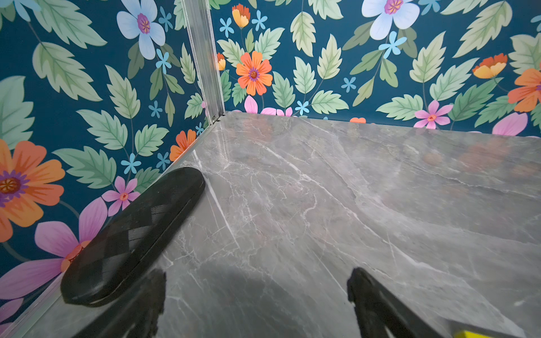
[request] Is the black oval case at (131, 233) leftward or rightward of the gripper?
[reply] left
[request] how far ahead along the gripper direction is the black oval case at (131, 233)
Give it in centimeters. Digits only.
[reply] 7.3
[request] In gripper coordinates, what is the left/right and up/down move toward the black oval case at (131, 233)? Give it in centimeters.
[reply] left: 12.4, down: 4.4
